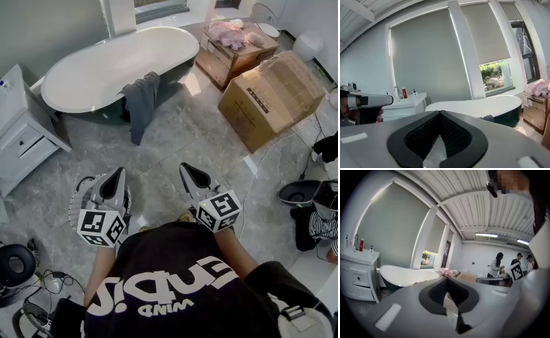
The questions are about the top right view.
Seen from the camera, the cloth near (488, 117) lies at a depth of 0.73 m.
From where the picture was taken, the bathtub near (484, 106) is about 1.31 m away.
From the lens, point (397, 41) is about 1.57 m away.
